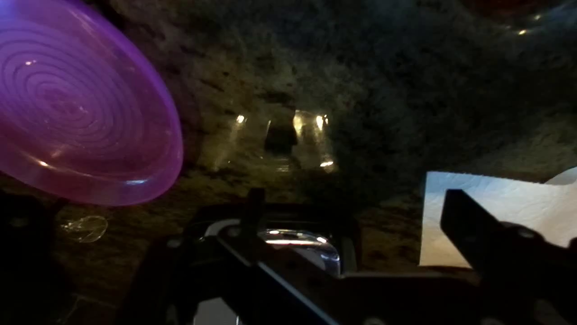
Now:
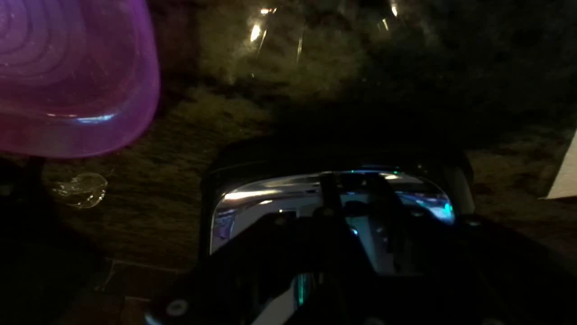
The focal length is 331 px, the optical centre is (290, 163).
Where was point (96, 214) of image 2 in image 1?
[84, 249]
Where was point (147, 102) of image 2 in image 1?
[168, 180]
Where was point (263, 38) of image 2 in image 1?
[237, 150]
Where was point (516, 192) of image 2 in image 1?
[401, 260]
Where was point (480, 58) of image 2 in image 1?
[357, 175]
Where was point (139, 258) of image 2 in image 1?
[103, 295]
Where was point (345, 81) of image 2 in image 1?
[284, 177]
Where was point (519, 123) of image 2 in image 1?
[389, 213]
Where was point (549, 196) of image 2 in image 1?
[420, 263]
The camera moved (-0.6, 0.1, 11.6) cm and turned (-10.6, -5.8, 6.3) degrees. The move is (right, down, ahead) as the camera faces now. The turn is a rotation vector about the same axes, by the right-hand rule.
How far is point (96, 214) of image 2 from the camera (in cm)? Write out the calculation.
Match in image 1: (84, 249)
Lens distortion: small
Corrected for the turn = (84, 249) rotated by (10.6, 5.8, -6.3) degrees = (140, 201)
Shift in x = 140 - 96 = 44 px
Pixels from centre = 140 - 290 = -150 px
Depth = (focal length * move right - pixels from centre * move ahead) / shift = (331 * (-0.6) - (-150) * 11.6) / 44 = (-198.6 - (-1740)) / 44 = 1541.4 / 44 = 35.0 cm
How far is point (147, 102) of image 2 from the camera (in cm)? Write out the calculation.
Match in image 1: (168, 180)
Lens distortion: small
Corrected for the turn = (168, 180) rotated by (10.6, 5.8, -6.3) degrees = (204, 130)
Shift in x = 204 - 147 = 57 px
Pixels from centre = 204 - 290 = -86 px
Depth = (focal length * move right - pixels from centre * move ahead) / shift = (331 * (-0.6) - (-86) * 11.6) / 57 = (-198.6 - (-997.6)) / 57 = 799 / 57 = 14.0 cm
